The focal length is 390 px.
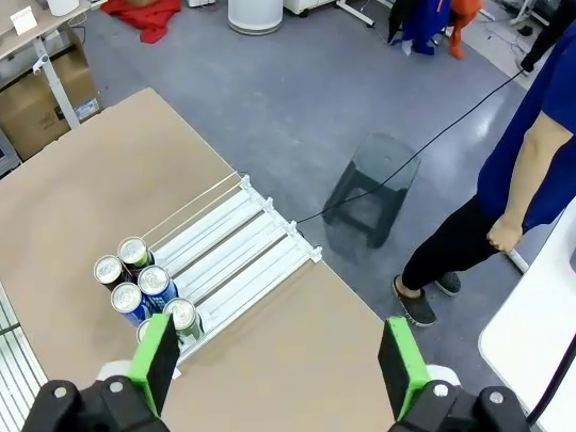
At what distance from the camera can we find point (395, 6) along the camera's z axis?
2.33m

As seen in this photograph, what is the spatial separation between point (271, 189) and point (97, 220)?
120.3 cm

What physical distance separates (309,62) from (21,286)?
2.23m

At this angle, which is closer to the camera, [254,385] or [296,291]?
[254,385]

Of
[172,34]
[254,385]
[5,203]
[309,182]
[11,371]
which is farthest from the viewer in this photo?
[172,34]

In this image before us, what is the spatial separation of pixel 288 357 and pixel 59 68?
1948 mm

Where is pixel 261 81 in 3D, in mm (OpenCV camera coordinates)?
(-158, -839, 2301)

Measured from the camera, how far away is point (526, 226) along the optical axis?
924 millimetres

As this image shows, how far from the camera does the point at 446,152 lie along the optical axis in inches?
86.11

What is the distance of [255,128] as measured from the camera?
2.11 m

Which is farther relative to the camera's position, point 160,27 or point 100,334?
point 160,27

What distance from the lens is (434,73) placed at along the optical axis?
255.0 cm

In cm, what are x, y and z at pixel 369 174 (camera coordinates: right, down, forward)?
(32.4, -16.5, 150.1)

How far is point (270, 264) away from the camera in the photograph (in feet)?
2.54

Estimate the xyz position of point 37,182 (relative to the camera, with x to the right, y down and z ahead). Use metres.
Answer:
(-0.626, -0.085, 0.822)

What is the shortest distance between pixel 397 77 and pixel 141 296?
2.39 metres

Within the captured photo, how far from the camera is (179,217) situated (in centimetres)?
81.0

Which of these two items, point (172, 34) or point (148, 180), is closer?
point (148, 180)

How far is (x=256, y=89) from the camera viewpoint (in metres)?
2.27

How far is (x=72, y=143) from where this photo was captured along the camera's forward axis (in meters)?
0.89

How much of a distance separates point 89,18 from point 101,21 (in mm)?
169

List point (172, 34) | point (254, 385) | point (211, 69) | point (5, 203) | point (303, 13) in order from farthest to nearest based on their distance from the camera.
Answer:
point (303, 13), point (172, 34), point (211, 69), point (5, 203), point (254, 385)

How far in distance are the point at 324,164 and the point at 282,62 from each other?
85.6 cm
